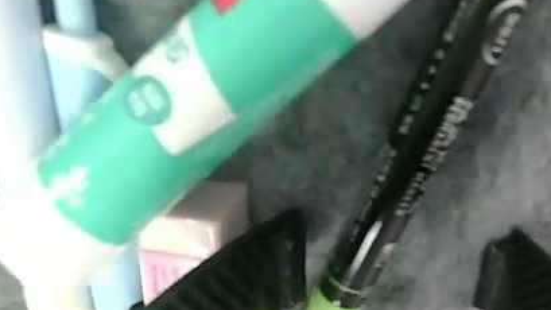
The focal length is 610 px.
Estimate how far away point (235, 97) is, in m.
0.09
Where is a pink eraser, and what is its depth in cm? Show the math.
Location: (209, 216)
Opposite edges: (140, 269), (246, 190)
Span in the image = √((246 − 140)² + (269 − 190)²) = 132 px
Real span ≈ 2.5 cm
Depth = focal length × real span ÷ span in the image = 610 × 2.5 ÷ 132 = 11.6 cm
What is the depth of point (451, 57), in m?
0.10
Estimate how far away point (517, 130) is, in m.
0.11
